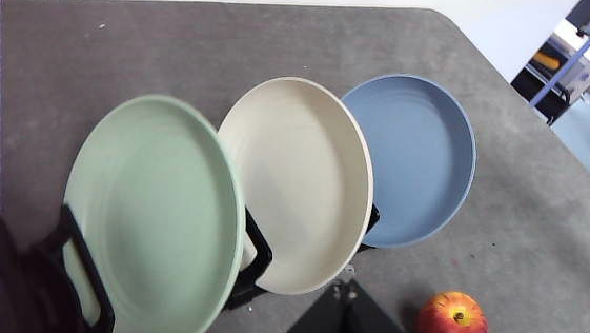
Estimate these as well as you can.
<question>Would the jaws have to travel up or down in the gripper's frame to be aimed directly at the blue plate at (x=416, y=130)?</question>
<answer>down</answer>
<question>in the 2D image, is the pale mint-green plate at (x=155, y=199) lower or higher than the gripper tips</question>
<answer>Higher.</answer>
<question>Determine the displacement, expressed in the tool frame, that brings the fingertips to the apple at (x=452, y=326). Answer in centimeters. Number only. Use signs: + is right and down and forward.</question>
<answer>[+11.2, +22.4, +30.3]</answer>
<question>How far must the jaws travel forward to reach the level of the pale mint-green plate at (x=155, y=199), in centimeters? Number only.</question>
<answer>26.0</answer>
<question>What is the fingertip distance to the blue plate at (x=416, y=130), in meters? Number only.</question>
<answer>0.439</answer>
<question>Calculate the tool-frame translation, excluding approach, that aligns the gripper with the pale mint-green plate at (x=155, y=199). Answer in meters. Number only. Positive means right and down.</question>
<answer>[-0.158, +0.069]</answer>
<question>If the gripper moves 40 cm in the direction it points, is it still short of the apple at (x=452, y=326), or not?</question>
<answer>No.</answer>
